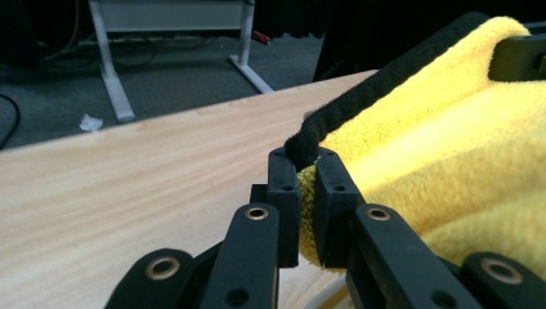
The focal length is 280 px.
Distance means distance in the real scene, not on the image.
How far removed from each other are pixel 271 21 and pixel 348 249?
233.6cm

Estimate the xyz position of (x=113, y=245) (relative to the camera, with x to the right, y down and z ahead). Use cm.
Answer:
(-12.5, 7.1, 21.8)

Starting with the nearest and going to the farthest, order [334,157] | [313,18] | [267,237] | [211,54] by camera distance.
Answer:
[267,237] → [334,157] → [211,54] → [313,18]

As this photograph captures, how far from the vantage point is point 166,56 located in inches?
66.01

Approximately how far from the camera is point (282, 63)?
77.36 inches

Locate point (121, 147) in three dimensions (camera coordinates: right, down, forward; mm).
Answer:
(-158, -8, 290)

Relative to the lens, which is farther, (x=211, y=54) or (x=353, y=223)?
(x=211, y=54)

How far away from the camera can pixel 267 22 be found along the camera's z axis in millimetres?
2145

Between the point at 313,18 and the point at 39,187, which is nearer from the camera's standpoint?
the point at 39,187

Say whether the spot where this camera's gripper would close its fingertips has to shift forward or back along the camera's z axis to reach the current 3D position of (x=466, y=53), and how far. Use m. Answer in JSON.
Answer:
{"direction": "forward", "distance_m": 0.031}

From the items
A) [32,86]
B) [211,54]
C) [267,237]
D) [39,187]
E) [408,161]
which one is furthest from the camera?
[211,54]

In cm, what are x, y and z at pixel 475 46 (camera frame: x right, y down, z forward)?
(10.8, -5.8, 14.8)

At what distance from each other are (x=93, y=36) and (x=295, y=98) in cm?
161.8

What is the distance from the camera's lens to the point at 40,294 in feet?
0.61

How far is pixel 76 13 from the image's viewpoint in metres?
1.39

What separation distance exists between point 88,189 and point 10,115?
4.092 feet

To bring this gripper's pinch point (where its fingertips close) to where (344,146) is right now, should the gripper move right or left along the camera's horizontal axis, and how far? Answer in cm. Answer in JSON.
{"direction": "right", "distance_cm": 2.1}

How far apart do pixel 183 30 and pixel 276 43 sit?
912 millimetres

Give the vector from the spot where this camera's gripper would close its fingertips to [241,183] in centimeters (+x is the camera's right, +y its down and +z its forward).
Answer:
(-4.2, 2.2, 17.2)

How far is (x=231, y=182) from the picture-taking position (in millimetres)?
285

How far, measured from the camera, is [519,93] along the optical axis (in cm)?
14.6

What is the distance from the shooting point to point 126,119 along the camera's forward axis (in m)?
1.18

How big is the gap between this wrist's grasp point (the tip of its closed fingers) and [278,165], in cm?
2.0

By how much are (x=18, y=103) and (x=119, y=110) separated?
407 millimetres

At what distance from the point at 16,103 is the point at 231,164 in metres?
1.35

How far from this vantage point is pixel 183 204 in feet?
0.84

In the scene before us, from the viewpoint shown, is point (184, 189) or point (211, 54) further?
point (211, 54)
